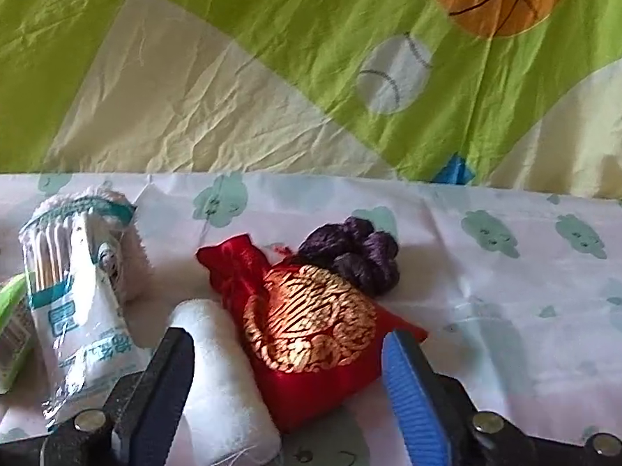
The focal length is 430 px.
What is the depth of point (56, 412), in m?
0.158
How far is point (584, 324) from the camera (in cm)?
21.7
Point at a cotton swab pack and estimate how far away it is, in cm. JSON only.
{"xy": [77, 267], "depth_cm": 18.9}
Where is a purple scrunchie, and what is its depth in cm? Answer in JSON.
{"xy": [360, 254], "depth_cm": 24.7}
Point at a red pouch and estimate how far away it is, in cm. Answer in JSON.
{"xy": [314, 333], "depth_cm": 18.0}
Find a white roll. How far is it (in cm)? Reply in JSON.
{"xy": [236, 437], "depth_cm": 14.0}
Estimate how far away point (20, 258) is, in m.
0.278
